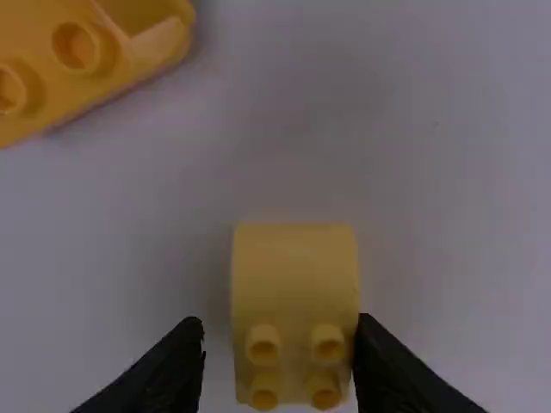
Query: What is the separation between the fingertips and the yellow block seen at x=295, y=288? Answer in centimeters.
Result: Approx. 2.5 cm
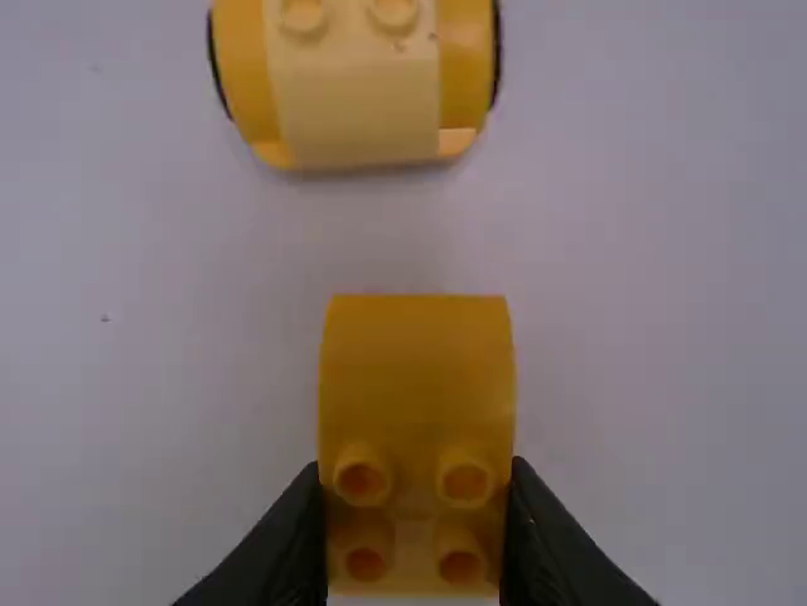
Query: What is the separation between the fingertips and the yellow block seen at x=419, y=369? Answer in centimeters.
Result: Approx. 2.8 cm
